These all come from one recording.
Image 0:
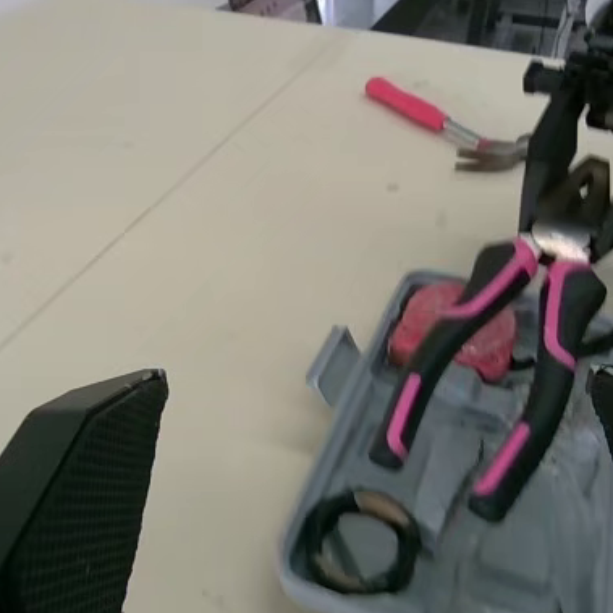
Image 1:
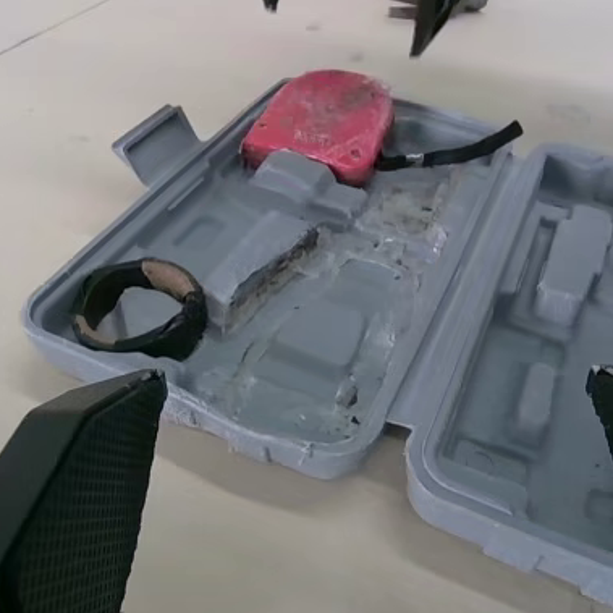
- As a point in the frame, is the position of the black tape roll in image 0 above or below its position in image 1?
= below
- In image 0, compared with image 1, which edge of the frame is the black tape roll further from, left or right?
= left
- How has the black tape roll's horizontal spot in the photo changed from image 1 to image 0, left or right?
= right
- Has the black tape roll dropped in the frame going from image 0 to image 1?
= no
